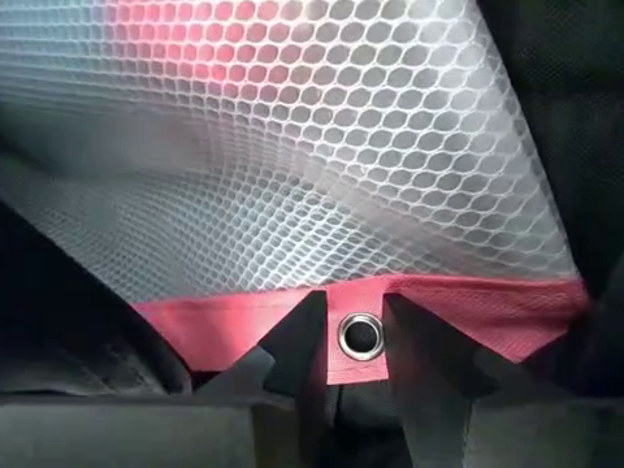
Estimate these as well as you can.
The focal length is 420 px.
**Question:** Please tell me the depth of the point at (x=280, y=246) as seen from the camera.
a. 21 millimeters b. 64 millimeters c. 113 millimeters d. 37 millimeters
**Answer:** c.

**Question:** How far away from the viewer does the point at (x=620, y=343) sit?
a. 87 millimeters b. 41 millimeters c. 20 millimeters d. 184 millimeters
**Answer:** a.

**Question:** What's the camera's distance to the point at (x=82, y=53)?
a. 103 millimeters b. 65 millimeters
**Answer:** a.

